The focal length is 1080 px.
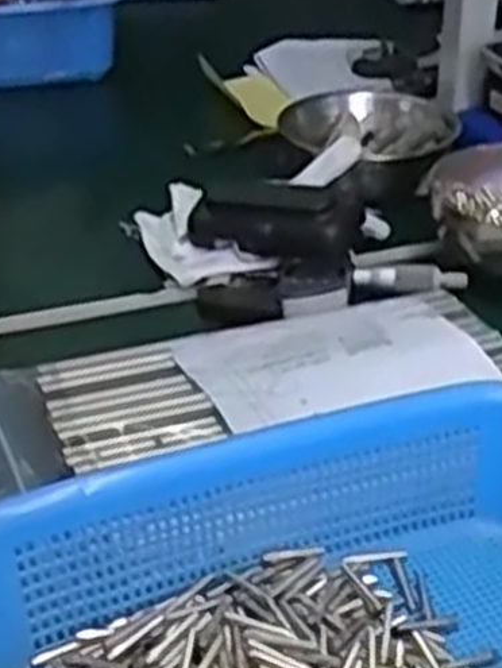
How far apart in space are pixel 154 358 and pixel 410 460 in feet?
0.58

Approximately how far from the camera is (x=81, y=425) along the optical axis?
21.06 inches

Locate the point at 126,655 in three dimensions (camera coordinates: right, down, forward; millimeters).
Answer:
(-49, 125, 416)

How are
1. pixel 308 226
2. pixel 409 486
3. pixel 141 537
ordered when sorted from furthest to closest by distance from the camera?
pixel 308 226 > pixel 409 486 > pixel 141 537

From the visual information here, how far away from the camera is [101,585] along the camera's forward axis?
1.421 feet

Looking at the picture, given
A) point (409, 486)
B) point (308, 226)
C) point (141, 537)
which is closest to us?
point (141, 537)

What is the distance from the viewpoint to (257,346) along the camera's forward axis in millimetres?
594

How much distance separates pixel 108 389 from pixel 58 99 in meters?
0.51

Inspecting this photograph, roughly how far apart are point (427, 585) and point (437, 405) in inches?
3.12

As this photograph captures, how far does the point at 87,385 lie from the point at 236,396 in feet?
0.27

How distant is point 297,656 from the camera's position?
1.331 ft

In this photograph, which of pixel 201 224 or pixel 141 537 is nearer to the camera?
pixel 141 537

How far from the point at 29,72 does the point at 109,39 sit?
0.07 metres

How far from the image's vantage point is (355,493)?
1.534 feet

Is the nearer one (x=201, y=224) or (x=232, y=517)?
(x=232, y=517)

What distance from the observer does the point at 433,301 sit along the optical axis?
2.103ft

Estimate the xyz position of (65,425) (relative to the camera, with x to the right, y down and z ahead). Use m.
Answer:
(-0.090, 0.046, 0.536)

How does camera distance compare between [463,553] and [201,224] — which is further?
[201,224]

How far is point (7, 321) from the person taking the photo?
0.64 m

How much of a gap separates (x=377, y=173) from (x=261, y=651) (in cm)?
43.3

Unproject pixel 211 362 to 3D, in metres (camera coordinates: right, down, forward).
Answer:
(-0.021, 0.016, 0.581)

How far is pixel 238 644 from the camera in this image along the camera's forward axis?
0.41 metres

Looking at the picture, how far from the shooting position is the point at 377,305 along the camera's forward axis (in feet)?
2.11
